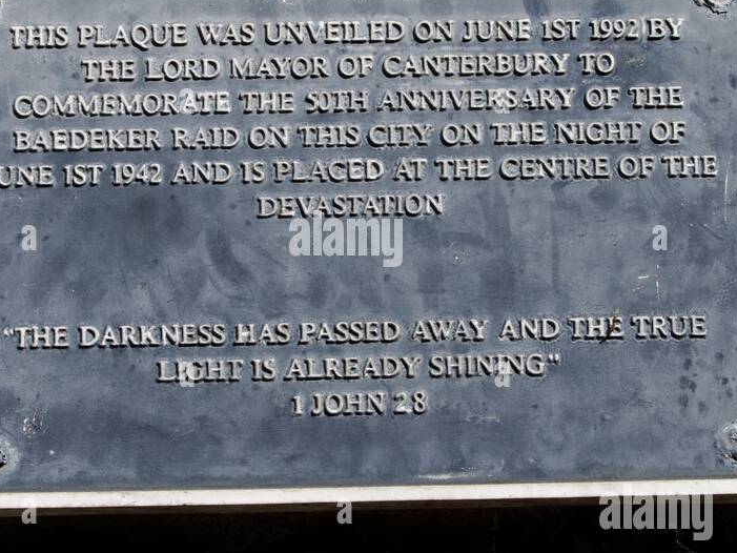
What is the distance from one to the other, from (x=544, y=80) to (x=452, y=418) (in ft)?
2.58

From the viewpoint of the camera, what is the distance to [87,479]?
2.99 meters

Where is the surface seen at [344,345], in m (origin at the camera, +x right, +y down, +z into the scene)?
(-0.05, 0.15, 3.05)

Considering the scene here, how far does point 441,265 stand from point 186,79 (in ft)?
2.31

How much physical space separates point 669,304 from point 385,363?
64cm

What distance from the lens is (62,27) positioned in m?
3.10

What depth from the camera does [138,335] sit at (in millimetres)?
3015

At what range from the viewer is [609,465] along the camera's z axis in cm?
304

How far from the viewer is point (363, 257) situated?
3.06 meters

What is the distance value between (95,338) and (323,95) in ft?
2.42

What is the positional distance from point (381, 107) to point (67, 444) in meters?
1.01

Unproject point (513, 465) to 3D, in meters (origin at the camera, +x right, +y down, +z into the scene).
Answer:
(0.32, 0.41, 3.03)

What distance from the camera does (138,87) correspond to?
121 inches

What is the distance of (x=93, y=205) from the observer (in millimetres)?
3037

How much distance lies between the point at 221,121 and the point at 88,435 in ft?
2.46

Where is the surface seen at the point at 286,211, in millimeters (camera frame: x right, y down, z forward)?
(-181, -143, 3057)

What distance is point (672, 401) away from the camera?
3.06 meters

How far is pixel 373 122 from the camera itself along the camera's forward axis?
10.1 ft
